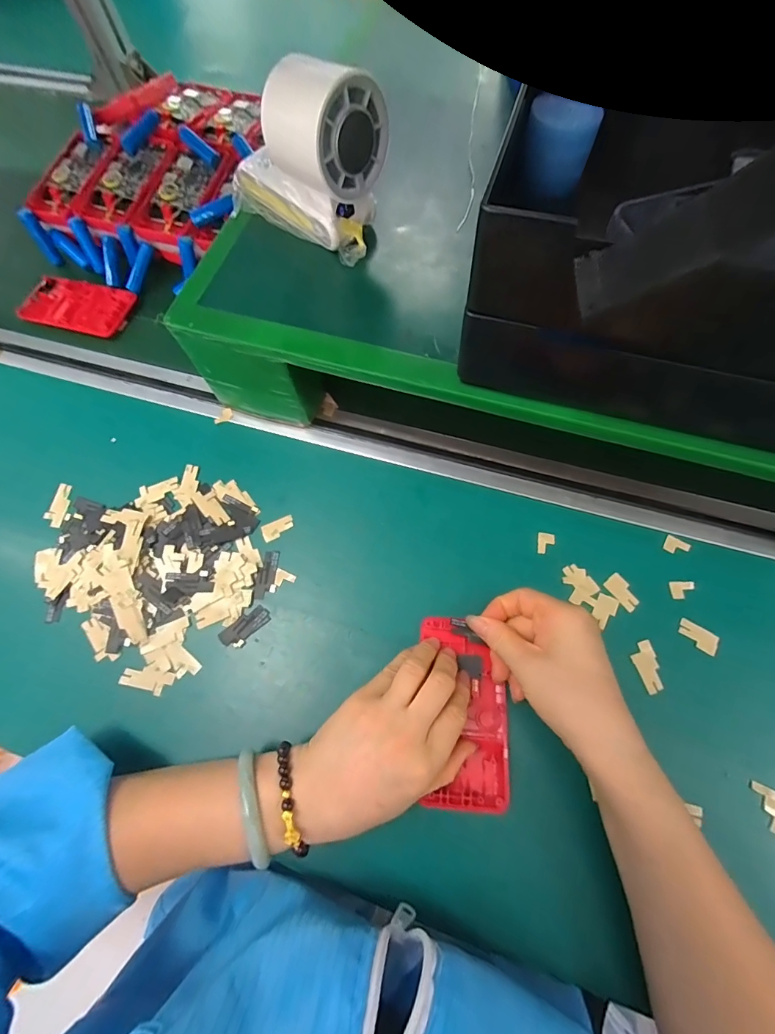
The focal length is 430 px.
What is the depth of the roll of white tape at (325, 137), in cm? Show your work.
Edges: (333, 63), (334, 199)
Real size: about 8.5 cm
Apparent size = sqrt((334 - 333)^2 + (199 - 63)^2) = 136 px
Distance = focal length * real size / apparent size = 430 * 8.5 / 136 = 26.9 cm
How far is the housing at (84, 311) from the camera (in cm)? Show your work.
Edges: (27, 296), (129, 318)
Real size: about 11.2 cm
Apparent size = sqrt((129 - 27)^2 + (318 - 296)^2) = 104 px
Distance = focal length * real size / apparent size = 430 * 11.2 / 104 = 46.3 cm
